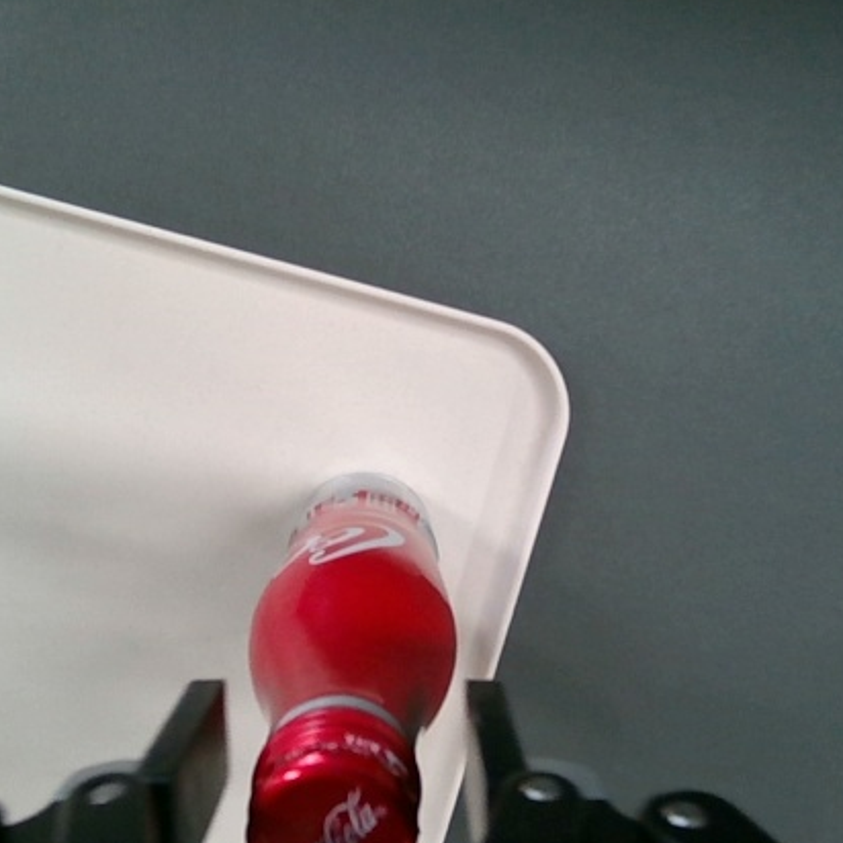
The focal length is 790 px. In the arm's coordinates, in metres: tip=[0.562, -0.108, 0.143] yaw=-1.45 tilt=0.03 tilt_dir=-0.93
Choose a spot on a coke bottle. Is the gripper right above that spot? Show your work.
Coke bottle: at (344, 725)
Spot straight below the gripper: (334, 720)
Error right in the picture ≈ 0.003 m
Error up in the picture ≈ 0.008 m
Picture right, in the arm's axes = (cos(yaw), sin(yaw)) = (cos(-1.45), sin(-1.45)) = (0.121, -0.993)
Picture up, in the arm's axes = (-sin(yaw), cos(yaw)) = (0.993, 0.121)
Move = error right × picture right + error up × picture up = 0.003 × (0.121, -0.993) + 0.008 × (0.993, 0.121) = (0.008, -0.002) m
Target = tip + move = (0.562, -0.108) + (0.008, -0.002) = (0.570, -0.110) m
Length of the move = √(0.008² + (-0.002)²) = 0.008 m
Lined up (within 0.02 m)? 0.008 < 0.02, so yes
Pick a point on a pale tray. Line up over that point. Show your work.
Pale tray: at (27, 471)
Spot straight below the gripper: (334, 720)
Error right in the picture ≈ -0.119 m
Error up in the picture ≈ 0.032 m
Picture right, in the arm's axes = (cos(yaw), sin(yaw)) = (cos(-1.45), sin(-1.45)) = (0.121, -0.993)
Picture up, in the arm's axes = (-sin(yaw), cos(yaw)) = (0.993, 0.121)
Move = error right × picture right + error up × picture up = -0.119 × (0.121, -0.993) + 0.032 × (0.993, 0.121) = (0.017, 0.122) m
Target = tip + move = (0.562, -0.108) + (0.017, 0.122) = (0.579, 0.014) m
Length of the move = √(0.017² + 0.122²) = 0.123 m
Lined up before moving (within 0.02 m)? 0.123 ≥ 0.02, so no
